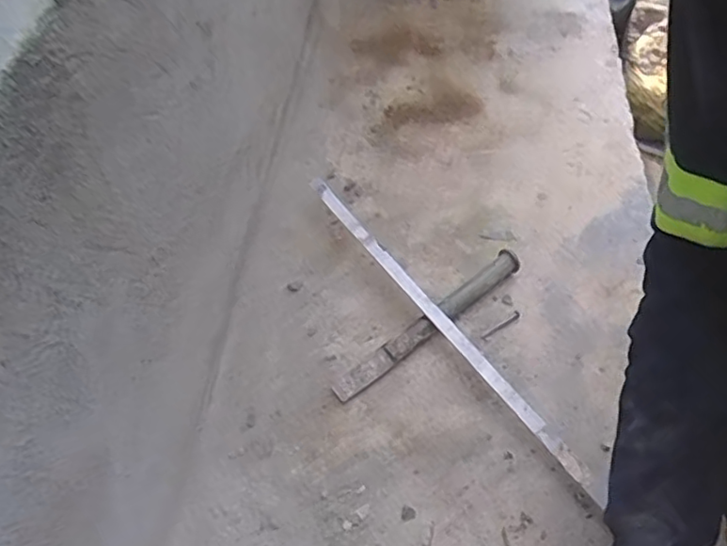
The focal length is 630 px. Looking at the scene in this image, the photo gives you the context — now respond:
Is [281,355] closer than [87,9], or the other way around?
[87,9]

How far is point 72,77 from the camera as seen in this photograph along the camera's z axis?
1.202 feet

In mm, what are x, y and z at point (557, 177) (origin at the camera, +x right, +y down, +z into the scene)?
(242, -119, 777)

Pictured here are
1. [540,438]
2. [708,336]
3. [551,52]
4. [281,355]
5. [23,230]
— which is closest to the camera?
[23,230]

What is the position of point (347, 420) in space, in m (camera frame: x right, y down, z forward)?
(-0.014, 0.138, 0.585)

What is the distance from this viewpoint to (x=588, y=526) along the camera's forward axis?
1.665 ft

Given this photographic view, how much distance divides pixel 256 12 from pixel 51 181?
15.66 inches

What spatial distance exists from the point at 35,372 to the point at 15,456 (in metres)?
0.042

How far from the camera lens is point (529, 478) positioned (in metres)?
0.539

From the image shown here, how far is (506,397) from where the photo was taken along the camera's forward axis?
57.3 cm

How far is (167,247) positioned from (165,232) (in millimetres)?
13

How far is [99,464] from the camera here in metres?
0.398

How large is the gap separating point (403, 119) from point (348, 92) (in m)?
0.093

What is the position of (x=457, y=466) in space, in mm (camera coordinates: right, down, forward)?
(84, 173, 548)

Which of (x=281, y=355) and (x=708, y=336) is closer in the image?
(x=708, y=336)

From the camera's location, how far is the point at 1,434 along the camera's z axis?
1.028ft

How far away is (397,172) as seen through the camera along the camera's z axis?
2.623ft

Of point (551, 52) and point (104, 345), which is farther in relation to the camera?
point (551, 52)

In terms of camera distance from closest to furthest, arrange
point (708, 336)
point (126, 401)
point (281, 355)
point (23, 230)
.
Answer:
point (23, 230)
point (708, 336)
point (126, 401)
point (281, 355)

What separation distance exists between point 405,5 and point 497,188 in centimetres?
45.1

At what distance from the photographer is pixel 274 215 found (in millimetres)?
722

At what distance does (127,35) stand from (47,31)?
8.9 cm

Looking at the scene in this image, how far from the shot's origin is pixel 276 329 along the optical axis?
644 millimetres
